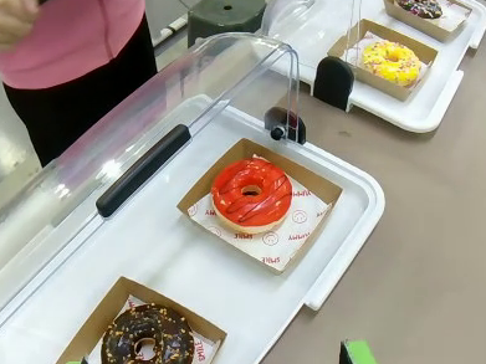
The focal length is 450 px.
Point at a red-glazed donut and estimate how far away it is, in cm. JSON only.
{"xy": [250, 191], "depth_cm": 51.2}
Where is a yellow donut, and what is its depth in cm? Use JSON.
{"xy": [392, 61], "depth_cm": 61.2}
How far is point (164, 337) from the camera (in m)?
0.413
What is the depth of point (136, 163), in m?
0.322
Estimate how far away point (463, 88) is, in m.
0.616
